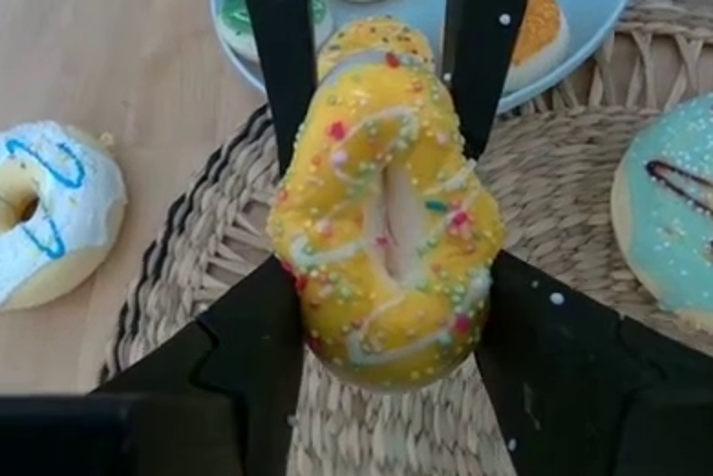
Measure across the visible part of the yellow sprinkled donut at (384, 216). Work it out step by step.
True size ~ 3.2 cm
Edge pixels: (275, 246), (473, 172)
Size in pixels = sqrt((473 - 275)**2 + (246 - 172)**2) = 211 px
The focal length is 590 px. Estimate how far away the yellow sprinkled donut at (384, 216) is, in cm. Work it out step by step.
Depth = focal length * true size / size in pixels = 590 * 3.2 / 211 = 8.9 cm
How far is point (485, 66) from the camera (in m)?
0.100
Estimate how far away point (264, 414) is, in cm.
7.0
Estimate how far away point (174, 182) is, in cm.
25.9
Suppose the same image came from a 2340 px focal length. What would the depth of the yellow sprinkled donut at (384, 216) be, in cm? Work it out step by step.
Depth = focal length * true size / size in pixels = 2340 * 3.2 / 211 = 35.5 cm
